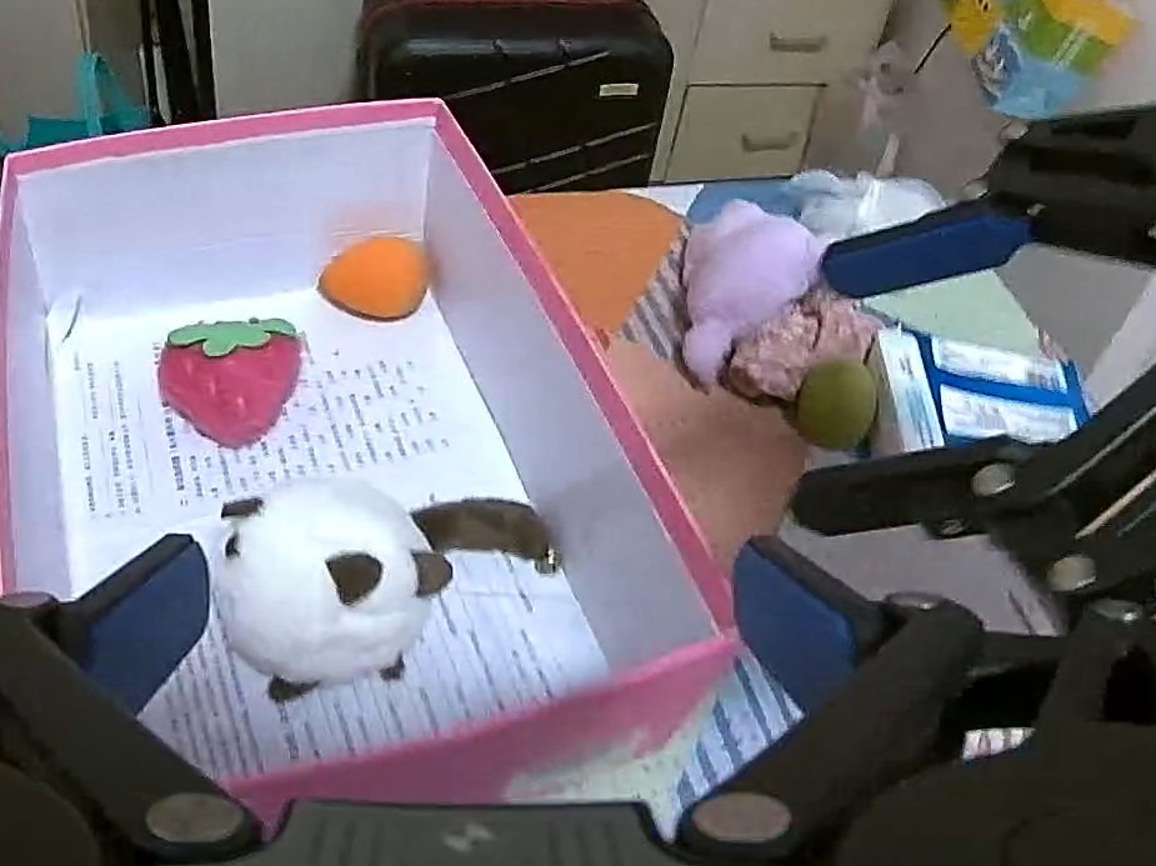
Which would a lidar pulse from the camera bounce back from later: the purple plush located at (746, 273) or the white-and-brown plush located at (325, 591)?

the purple plush

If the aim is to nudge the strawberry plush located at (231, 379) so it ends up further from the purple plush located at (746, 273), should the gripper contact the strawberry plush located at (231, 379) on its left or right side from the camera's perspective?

right

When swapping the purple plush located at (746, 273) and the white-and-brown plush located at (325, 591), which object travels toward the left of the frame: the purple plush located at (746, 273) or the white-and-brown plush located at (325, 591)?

the purple plush

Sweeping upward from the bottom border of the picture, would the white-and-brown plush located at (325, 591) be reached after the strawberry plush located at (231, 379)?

no

